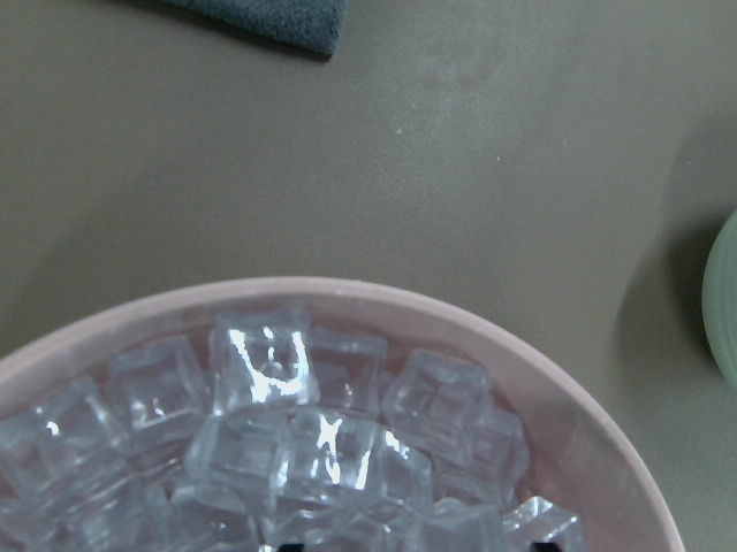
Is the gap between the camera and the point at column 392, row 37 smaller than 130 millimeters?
nope
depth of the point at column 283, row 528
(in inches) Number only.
5.9
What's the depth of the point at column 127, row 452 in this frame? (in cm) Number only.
14.6
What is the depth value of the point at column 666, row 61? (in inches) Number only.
10.4
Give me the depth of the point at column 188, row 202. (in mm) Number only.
205
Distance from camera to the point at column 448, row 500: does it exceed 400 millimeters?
nope
